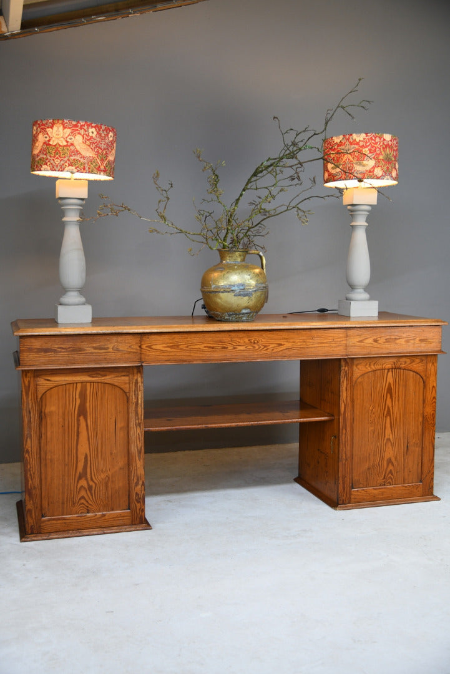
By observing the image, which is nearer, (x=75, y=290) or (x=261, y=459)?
(x=75, y=290)

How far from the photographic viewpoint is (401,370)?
10.1 feet

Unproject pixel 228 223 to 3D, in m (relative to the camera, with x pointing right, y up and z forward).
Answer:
(0.01, 0.52, 3.03)

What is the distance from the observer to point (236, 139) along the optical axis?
3.88 m

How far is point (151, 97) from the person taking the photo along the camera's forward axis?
3730 mm

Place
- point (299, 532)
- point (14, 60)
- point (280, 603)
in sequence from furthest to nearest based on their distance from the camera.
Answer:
point (14, 60), point (299, 532), point (280, 603)

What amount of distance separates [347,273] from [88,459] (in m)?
1.50

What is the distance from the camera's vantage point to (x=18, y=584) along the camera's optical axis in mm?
2293

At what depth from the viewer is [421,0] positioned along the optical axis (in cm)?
408

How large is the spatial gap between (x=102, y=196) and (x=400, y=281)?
2054 millimetres

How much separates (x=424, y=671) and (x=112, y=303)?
2.55 meters

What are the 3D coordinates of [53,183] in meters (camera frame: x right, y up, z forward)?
(-0.93, 0.84, 3.63)

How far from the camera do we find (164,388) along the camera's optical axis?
390 cm

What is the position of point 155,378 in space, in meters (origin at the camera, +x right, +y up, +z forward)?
(-0.40, -0.24, 3.88)

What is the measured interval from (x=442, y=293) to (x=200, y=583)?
269 centimetres

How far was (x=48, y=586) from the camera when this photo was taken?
2.28 metres

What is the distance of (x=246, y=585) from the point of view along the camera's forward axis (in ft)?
7.52

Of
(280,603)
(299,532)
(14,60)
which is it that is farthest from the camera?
(14,60)

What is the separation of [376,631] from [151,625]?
0.68 meters

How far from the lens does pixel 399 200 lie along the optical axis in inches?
163

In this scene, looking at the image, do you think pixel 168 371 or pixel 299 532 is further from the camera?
pixel 168 371

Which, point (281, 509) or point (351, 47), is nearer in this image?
point (281, 509)

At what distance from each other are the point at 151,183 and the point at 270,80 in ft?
3.07
